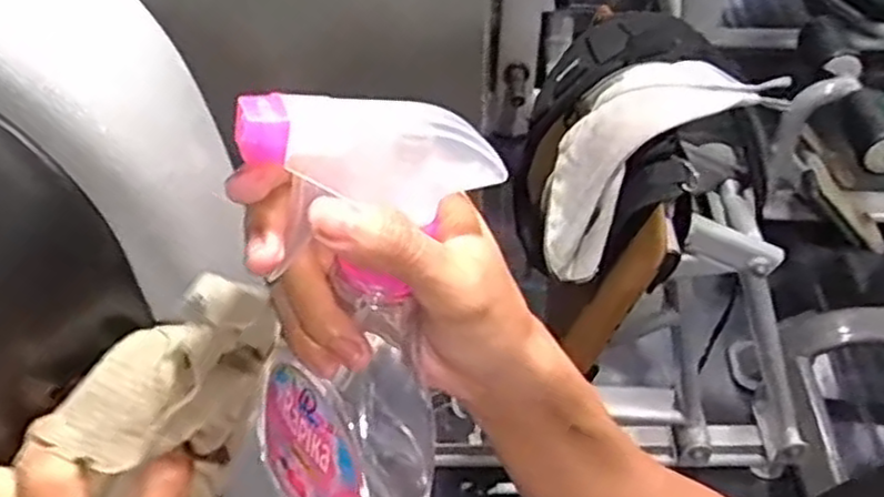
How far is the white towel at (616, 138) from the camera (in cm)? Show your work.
Opposite edges: (560, 281), (789, 77)
Physical size: about 39.7 cm
Apparent size = sqrt((789 - 560)^2 + (281 - 77)^2) = 307 px
Focal length: about 770 px
Depth = focal length * physical size / apparent size = 770 * 39.7 / 307 = 99.6 cm
